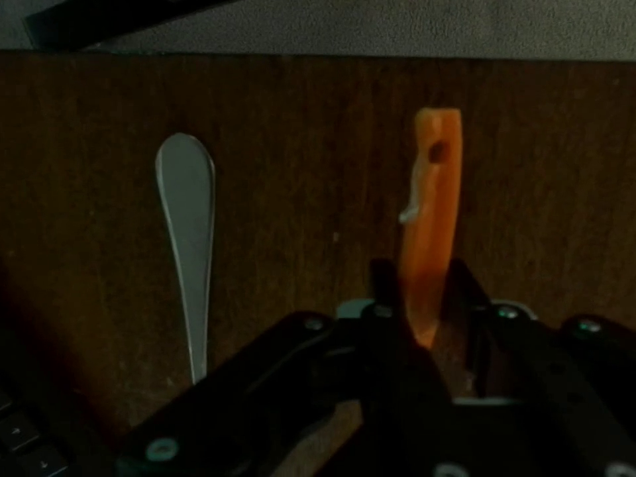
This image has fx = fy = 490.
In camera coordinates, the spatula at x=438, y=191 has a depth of 0.152 m.
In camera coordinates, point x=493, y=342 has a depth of 0.116 m.
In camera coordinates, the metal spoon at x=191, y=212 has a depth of 0.199 m.
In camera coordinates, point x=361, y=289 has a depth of 0.206 m.
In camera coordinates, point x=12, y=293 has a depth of 0.214 m.
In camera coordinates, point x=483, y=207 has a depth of 0.194 m.
